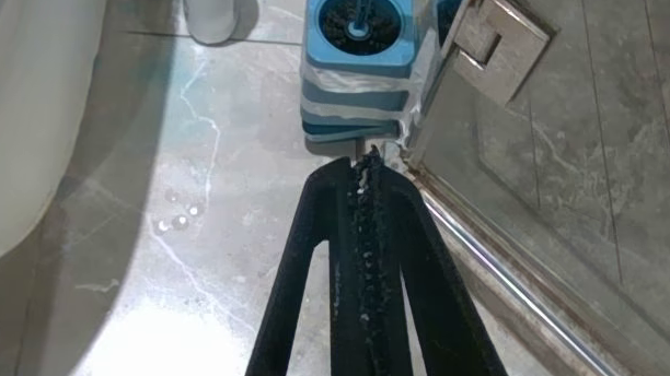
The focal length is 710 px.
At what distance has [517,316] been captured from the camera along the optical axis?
2.317 feet

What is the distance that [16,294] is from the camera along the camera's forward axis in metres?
0.691

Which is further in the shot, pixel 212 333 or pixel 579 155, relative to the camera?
pixel 212 333

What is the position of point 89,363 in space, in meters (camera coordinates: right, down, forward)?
(-0.238, 0.171, 0.670)

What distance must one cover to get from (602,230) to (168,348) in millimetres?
410

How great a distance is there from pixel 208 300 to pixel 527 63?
0.381m

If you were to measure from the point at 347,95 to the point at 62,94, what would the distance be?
0.293 metres

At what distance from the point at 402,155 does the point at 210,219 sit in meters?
0.210

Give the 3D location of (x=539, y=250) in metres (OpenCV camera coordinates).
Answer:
(0.189, 0.060, 0.671)

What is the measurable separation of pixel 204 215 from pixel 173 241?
42mm

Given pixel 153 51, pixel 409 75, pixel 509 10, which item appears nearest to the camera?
pixel 509 10

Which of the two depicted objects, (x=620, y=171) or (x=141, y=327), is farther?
(x=141, y=327)

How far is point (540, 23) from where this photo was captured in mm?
502

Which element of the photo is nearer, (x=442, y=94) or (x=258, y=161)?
(x=442, y=94)

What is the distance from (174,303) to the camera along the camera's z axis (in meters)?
0.704

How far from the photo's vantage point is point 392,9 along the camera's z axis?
26.71 inches

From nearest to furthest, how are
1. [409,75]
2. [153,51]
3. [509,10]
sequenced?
[509,10]
[409,75]
[153,51]

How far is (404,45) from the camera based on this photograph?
664 millimetres

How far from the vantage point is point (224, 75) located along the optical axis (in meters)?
0.824

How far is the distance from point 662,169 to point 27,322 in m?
0.576

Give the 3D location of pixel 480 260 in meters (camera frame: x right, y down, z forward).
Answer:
(0.144, 0.074, 0.715)

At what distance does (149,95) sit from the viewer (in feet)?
2.632

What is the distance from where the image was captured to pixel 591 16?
474 mm
